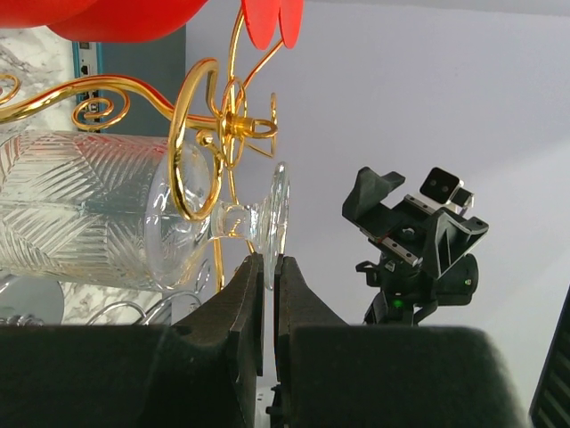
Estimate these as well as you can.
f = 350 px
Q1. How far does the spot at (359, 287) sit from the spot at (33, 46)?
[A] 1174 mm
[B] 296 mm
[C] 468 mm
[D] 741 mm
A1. D

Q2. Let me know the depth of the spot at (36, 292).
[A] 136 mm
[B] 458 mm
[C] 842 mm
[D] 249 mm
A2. B

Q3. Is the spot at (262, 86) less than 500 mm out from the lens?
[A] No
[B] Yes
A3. A

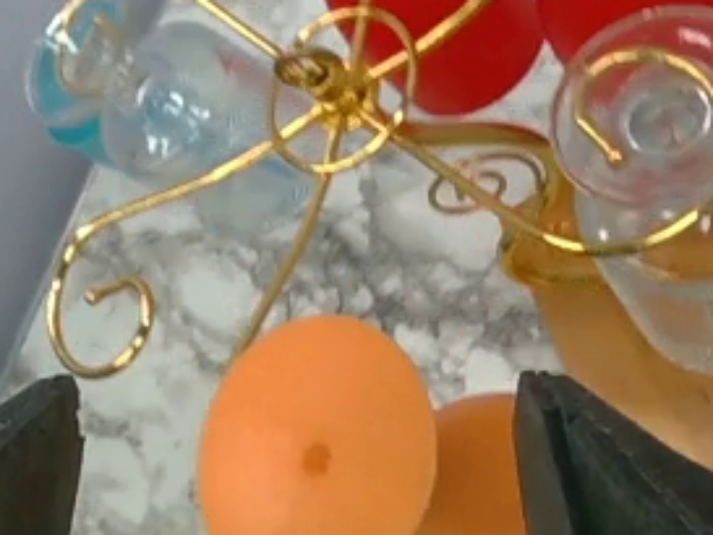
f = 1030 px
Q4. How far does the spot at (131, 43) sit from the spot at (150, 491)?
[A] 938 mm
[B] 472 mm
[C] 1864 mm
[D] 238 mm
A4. B

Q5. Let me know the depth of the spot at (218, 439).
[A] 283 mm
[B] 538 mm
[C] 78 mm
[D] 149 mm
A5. A

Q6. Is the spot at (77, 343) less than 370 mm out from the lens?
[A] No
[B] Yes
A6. A

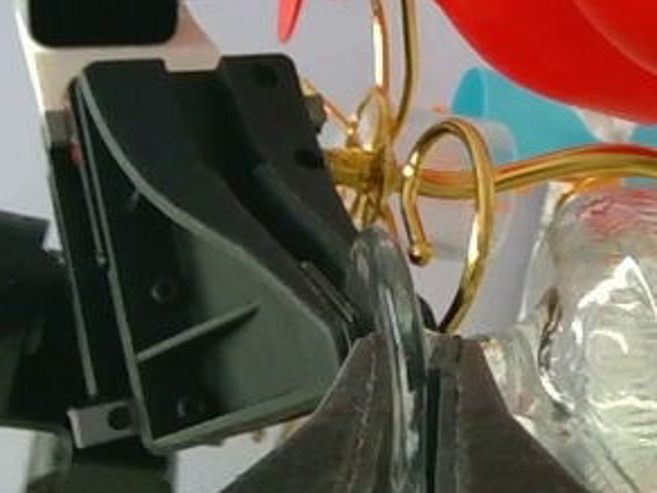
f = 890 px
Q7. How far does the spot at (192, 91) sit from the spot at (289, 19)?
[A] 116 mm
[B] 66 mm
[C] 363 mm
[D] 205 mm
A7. A

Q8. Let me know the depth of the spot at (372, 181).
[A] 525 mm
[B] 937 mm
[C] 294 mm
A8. C

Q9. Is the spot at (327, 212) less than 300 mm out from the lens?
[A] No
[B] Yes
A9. B

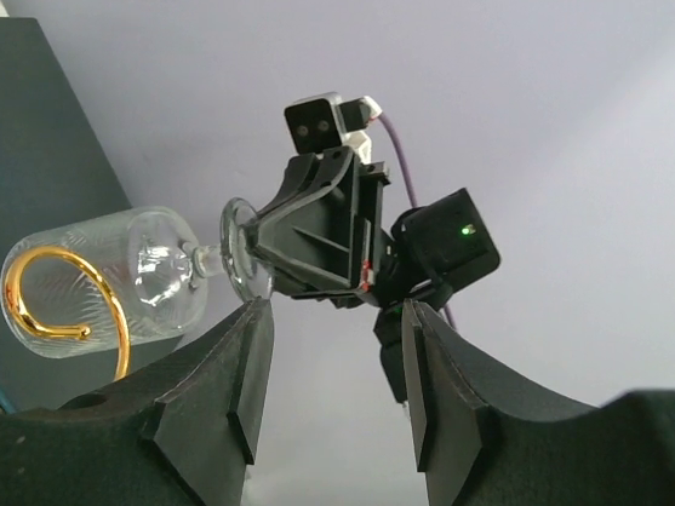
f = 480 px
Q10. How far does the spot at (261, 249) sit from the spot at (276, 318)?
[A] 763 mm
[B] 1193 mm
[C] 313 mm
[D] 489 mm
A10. D

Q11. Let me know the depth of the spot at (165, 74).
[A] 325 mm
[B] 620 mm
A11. B

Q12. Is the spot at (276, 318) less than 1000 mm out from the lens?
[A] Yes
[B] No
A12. A

